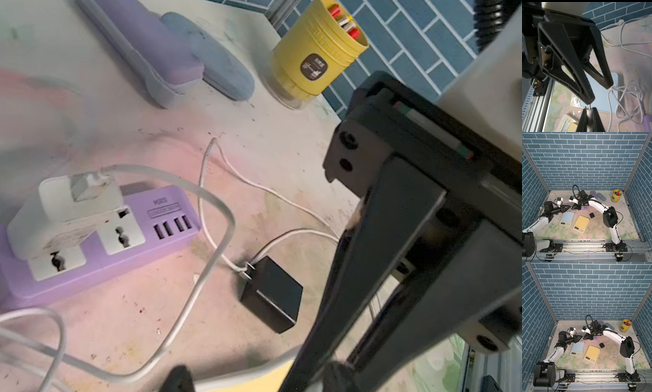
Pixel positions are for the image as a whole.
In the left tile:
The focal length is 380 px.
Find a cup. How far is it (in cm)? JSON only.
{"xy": [318, 52], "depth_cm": 58.7}
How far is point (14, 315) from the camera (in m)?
0.232
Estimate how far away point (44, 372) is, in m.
0.231
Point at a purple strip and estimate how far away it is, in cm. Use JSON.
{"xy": [73, 280], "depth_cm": 24.6}
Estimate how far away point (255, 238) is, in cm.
41.9
